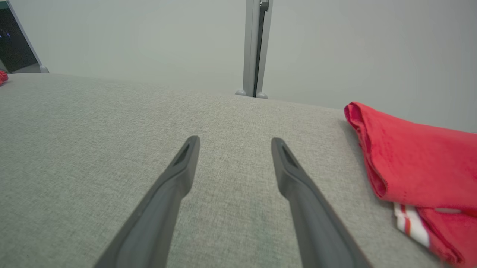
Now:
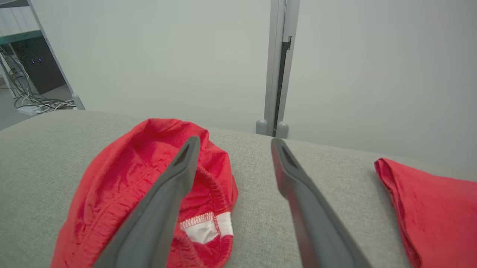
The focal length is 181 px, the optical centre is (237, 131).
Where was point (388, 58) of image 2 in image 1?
[367, 21]
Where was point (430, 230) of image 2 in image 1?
[398, 160]
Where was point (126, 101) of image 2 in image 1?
[97, 73]
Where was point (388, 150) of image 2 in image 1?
hidden
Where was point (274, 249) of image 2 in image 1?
[225, 180]
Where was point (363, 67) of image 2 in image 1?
[342, 31]
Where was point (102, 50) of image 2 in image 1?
[68, 14]
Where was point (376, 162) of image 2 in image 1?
[346, 107]
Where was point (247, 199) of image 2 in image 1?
[203, 139]
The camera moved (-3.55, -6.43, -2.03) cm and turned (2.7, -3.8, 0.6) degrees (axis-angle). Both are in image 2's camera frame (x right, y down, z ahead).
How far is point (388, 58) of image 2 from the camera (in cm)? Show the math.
Same point in image 1: (367, 21)
Lens distortion: too large to triangulate
Depth ≈ 41.6 cm
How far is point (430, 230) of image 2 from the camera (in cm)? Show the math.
Same point in image 1: (398, 160)
Lens distortion: too large to triangulate
Depth ≈ 16.0 cm
